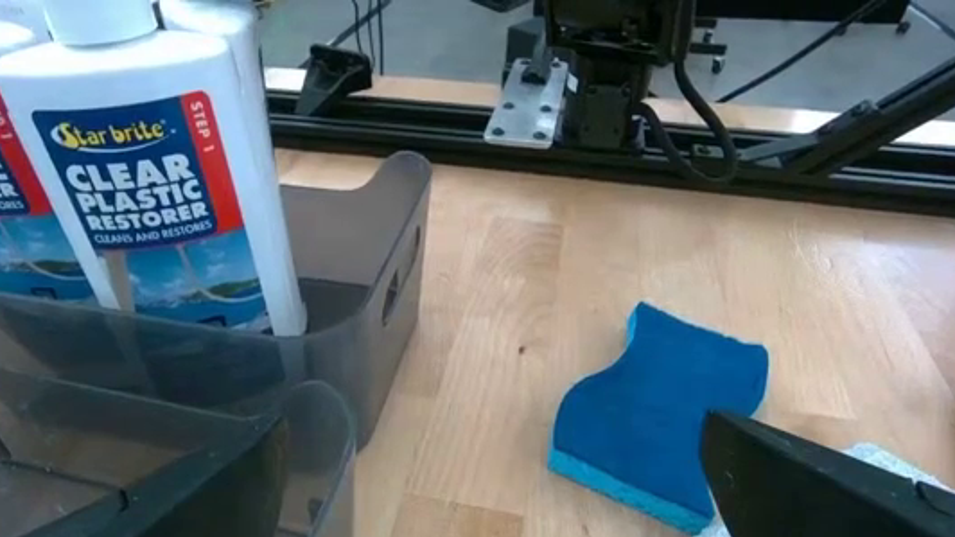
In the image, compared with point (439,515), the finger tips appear higher.
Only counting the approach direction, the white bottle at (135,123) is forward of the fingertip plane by 8.0 cm.
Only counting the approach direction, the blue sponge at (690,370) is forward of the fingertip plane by 14.3 cm.
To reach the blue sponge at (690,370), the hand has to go right.
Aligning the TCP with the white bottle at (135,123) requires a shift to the left.
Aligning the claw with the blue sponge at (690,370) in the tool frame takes 10.3 cm to the right and 5.1 cm down.
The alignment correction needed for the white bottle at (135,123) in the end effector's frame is 9.8 cm to the left and 5.5 cm up.
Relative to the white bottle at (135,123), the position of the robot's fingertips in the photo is lower.
